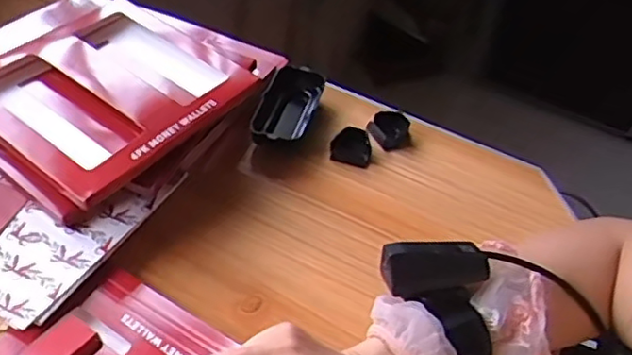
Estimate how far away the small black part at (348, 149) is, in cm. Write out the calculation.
Edges: (329, 147), (371, 147)
Physical size ~ 4.1 cm
Apparent size = 371 - 329 = 42 px
Focal length ~ 640 px
Distance from the camera = focal length * physical size / apparent size = 640 * 4.1 / 42 = 62.5 cm
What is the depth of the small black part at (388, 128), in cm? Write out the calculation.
Edges: (366, 129), (409, 129)
Physical size ~ 4.3 cm
Apparent size = 409 - 366 = 43 px
Distance from the camera = focal length * physical size / apparent size = 640 * 4.3 / 43 = 64.0 cm
